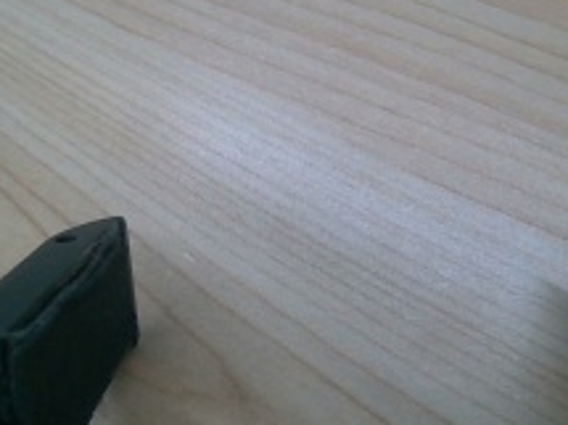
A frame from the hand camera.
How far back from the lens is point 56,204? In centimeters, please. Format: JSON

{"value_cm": 11.7}

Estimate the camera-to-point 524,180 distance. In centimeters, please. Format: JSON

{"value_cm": 11.3}

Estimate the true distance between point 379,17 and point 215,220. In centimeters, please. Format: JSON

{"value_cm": 6.5}

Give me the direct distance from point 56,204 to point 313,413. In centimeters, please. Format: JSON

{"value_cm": 6.4}

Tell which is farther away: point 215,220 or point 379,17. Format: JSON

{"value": "point 379,17"}

